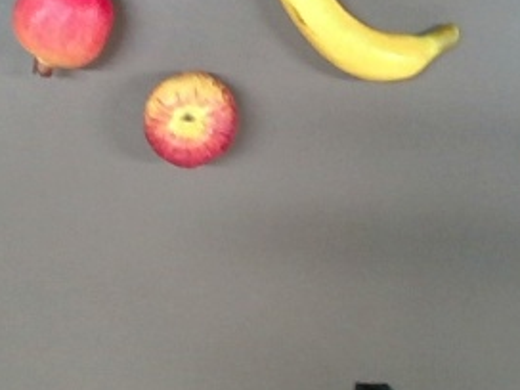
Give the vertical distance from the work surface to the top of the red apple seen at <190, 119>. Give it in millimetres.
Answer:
68 millimeters
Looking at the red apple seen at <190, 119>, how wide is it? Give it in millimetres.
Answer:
70 millimeters
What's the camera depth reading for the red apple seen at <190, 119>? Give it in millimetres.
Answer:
551 millimeters
